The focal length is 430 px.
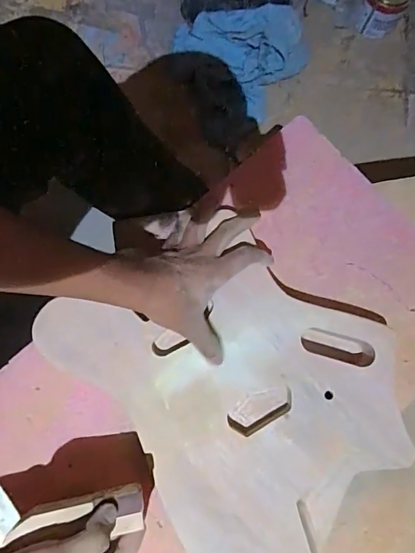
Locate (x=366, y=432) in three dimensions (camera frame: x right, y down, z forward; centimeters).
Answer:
(16.5, 16.1, 46.2)

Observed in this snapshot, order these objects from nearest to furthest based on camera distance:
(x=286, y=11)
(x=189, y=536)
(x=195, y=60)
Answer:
(x=189, y=536), (x=286, y=11), (x=195, y=60)

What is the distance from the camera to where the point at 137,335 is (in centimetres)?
45.9

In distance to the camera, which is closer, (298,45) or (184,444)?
(184,444)

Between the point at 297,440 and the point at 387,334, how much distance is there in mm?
147

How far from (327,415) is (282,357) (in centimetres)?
7.4

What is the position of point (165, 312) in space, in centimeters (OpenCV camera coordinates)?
(-3.9, 3.3, 40.1)

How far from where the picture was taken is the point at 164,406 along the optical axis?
45.6 centimetres

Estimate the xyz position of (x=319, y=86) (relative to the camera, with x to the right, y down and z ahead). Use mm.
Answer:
(274, -466, 1030)

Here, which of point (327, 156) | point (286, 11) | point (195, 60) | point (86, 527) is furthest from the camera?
point (195, 60)

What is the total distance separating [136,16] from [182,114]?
270 millimetres

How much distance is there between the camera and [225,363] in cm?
46.1

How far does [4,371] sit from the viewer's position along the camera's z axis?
0.498 metres

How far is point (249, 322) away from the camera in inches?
18.38

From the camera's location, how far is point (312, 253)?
20.51 inches

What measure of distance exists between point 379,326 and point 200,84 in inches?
29.89

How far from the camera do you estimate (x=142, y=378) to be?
0.456 metres

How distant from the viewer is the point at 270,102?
1.014 metres

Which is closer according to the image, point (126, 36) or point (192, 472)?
point (192, 472)

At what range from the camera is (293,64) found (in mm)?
946

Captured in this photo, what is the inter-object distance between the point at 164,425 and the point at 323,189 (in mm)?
331

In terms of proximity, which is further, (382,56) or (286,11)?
(382,56)

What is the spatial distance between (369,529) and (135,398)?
0.298 meters
